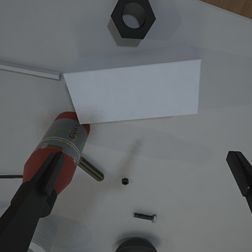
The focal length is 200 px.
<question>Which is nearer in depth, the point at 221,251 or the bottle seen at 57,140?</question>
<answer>bottle seen at 57,140</answer>
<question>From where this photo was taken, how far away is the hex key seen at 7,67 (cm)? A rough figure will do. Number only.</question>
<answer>20</answer>
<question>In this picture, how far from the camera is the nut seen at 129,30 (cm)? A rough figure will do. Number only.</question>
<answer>17</answer>
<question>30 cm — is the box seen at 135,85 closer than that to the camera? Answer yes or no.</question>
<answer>Yes.</answer>
